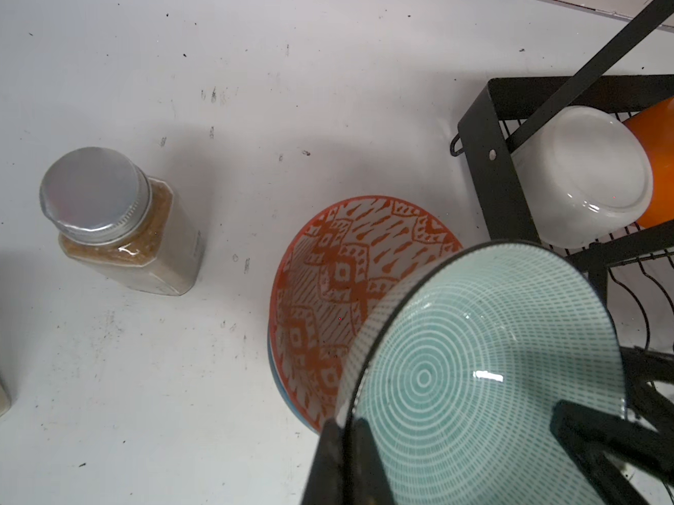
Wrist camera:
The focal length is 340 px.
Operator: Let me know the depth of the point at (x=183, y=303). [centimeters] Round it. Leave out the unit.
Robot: 26
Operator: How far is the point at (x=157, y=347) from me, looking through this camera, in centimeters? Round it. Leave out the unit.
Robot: 25
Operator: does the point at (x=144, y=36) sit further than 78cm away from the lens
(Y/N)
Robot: N
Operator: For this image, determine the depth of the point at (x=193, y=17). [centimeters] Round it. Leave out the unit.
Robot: 33
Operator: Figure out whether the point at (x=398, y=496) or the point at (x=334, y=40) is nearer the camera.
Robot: point at (x=398, y=496)
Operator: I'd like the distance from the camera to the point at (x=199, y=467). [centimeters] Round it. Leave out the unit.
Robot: 24
